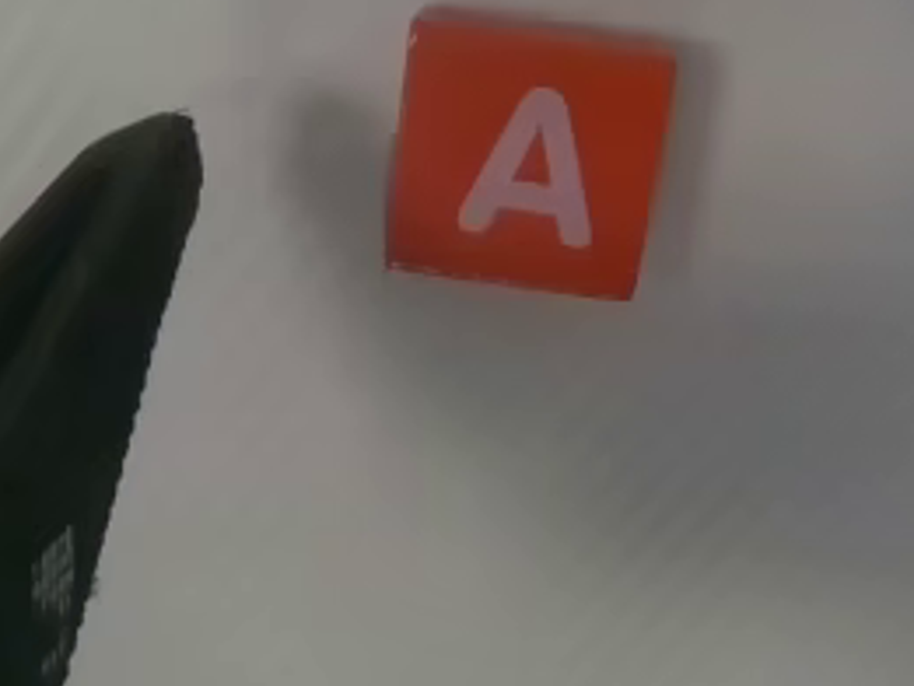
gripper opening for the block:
29 mm
